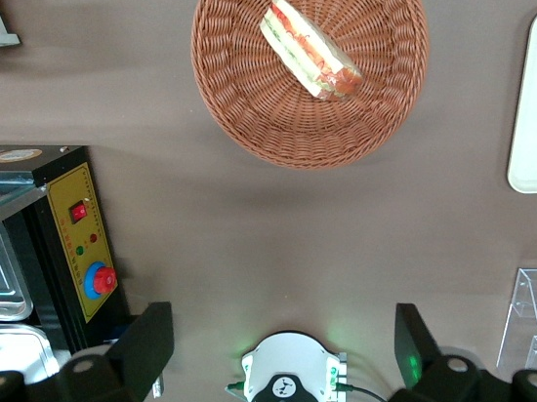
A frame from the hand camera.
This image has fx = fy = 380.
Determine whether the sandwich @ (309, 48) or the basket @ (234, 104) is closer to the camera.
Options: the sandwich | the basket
the sandwich
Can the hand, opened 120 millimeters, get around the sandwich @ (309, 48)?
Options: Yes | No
Yes
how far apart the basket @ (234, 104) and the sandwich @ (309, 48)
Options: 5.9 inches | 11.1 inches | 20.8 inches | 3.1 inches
5.9 inches
